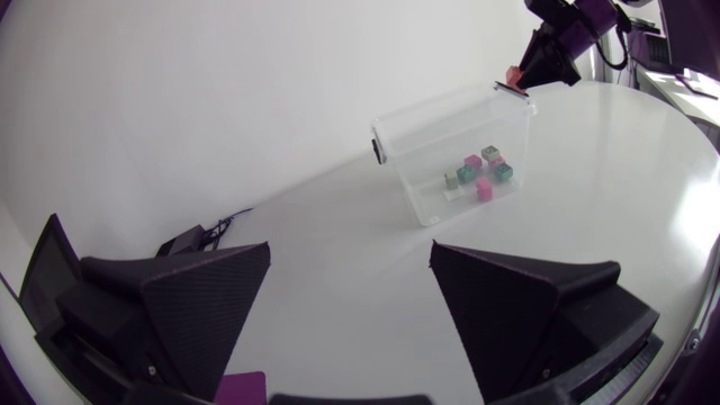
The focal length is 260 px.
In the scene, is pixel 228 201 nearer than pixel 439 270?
No

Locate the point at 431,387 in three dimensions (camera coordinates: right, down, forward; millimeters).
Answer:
(103, 257, 232)

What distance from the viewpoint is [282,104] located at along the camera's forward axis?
0.689 metres

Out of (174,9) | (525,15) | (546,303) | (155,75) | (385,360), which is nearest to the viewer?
(546,303)

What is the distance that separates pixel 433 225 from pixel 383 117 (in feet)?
0.775

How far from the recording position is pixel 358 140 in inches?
30.81

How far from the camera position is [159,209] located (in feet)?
2.510

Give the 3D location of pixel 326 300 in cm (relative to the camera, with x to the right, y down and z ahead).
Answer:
(-4.0, 20.7, 41.6)

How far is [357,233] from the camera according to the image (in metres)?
0.530

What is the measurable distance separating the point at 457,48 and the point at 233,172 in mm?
821

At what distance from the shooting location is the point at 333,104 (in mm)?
715

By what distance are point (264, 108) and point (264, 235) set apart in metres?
0.360

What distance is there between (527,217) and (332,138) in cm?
57.4

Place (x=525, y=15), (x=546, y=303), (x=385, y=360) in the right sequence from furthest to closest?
1. (x=525, y=15)
2. (x=385, y=360)
3. (x=546, y=303)

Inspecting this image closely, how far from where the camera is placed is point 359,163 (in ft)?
2.545

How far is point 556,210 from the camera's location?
34.6 centimetres

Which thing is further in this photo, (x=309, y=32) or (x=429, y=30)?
(x=429, y=30)

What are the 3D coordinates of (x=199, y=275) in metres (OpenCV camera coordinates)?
(-0.040, 0.024, 0.056)

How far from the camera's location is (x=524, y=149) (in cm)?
37.6

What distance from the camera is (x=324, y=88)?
2.257ft

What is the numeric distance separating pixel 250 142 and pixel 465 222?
0.621 meters

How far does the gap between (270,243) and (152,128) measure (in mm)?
545

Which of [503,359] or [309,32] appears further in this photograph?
[309,32]
